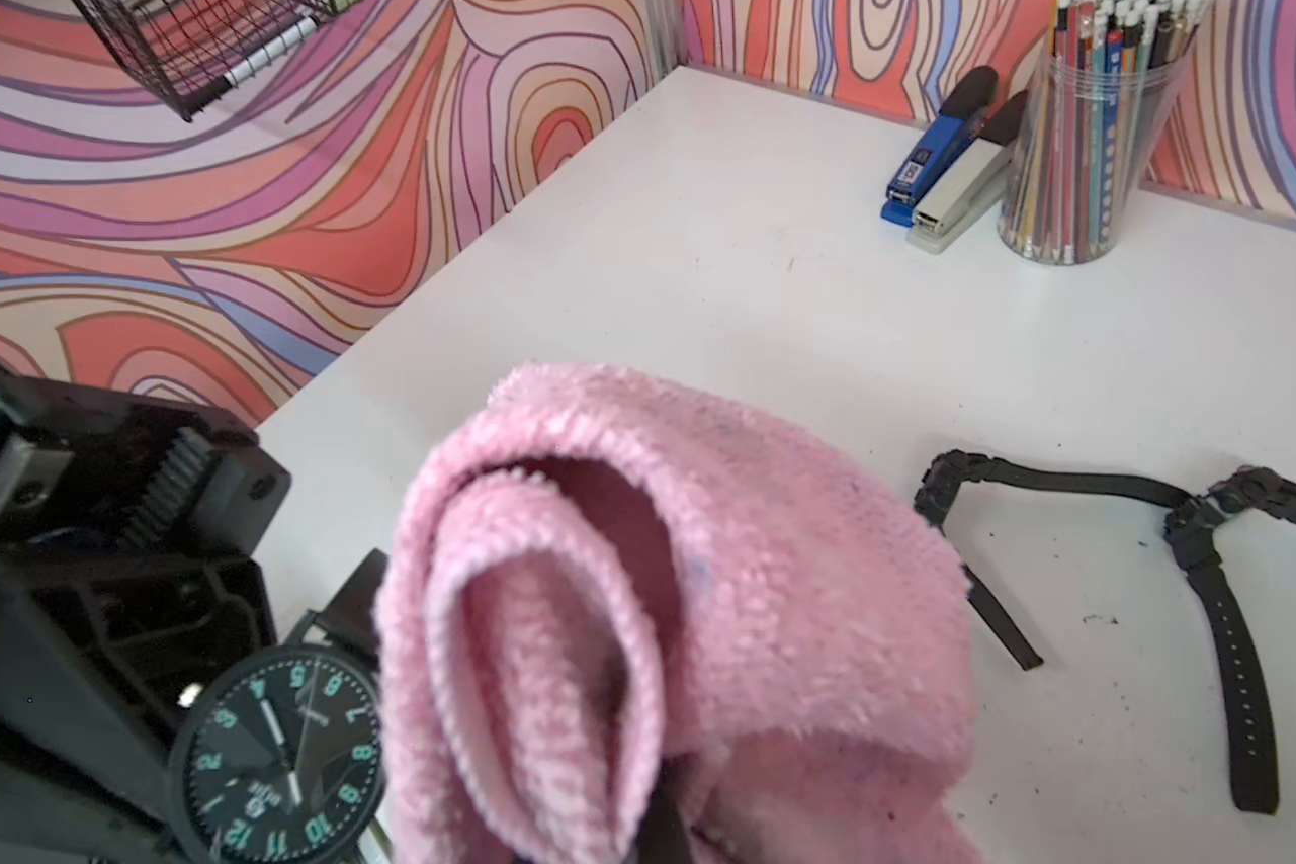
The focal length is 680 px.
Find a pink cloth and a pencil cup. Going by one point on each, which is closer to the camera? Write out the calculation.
Pink cloth: at (662, 586), depth ≈ 8.5 cm
Pencil cup: at (1093, 122), depth ≈ 45.5 cm
Comparison: 8.5 < 45.5
Answer: pink cloth
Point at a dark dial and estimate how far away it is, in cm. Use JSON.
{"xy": [283, 755], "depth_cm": 13.6}
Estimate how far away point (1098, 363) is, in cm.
48.3
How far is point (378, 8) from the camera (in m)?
0.625
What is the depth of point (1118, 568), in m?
0.400
